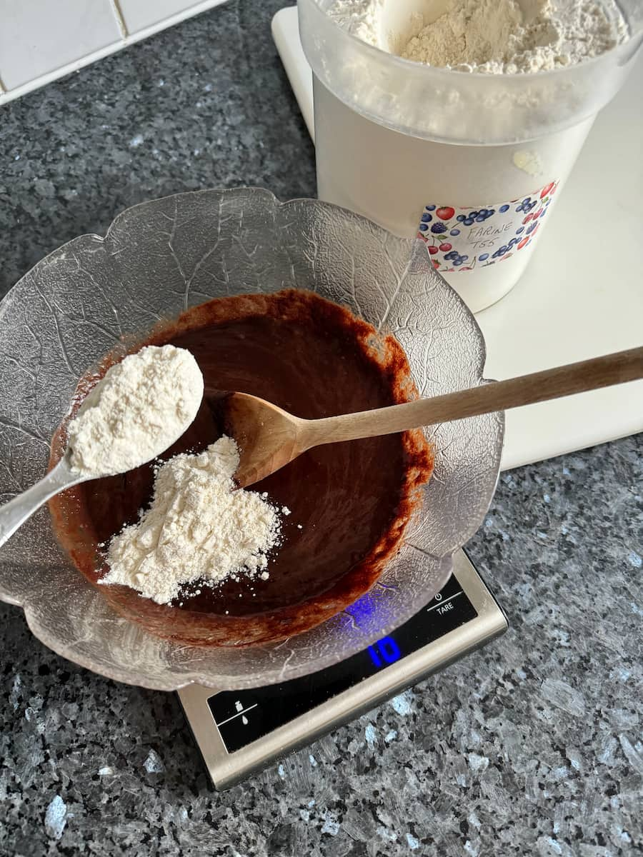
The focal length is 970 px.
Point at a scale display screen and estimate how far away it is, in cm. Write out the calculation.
Pixel: (334, 678)
Edge pixels: (220, 733), (470, 604)
Span in the image = √((470 − 220)² + (733 − 604)²) = 281 px
Real span ≈ 12.4 cm
Depth = focal length × real span / span in the image = 970 × 12.4 / 281 = 42.8 cm
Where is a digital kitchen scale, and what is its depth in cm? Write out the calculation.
Pixel: (340, 685)
Edge pixels: (201, 754), (497, 605)
Span in the image = √((497 − 201)² + (754 − 605)²) = 331 px
Real span ≈ 14.6 cm
Depth = focal length × real span / span in the image = 970 × 14.6 / 331 = 42.8 cm
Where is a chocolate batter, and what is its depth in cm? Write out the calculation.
Pixel: (310, 485)
Edge pixels: (184, 640), (356, 318)
Span in the image = √((356 − 184)² + (640 − 318)²) = 365 px
Real span ≈ 18.3 cm
Depth = focal length × real span / span in the image = 970 × 18.3 / 365 = 48.6 cm
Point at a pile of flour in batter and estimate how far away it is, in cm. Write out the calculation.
Pixel: (196, 528)
Edge pixels: (99, 582), (253, 491)
Span in the image = √((253 − 99)² + (582 − 491)²) = 179 px
Real span ≈ 8.5 cm
Depth = focal length × real span / span in the image = 970 × 8.5 / 179 = 46.1 cm
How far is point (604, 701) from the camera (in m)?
0.441
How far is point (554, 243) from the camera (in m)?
0.552
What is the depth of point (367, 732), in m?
0.435
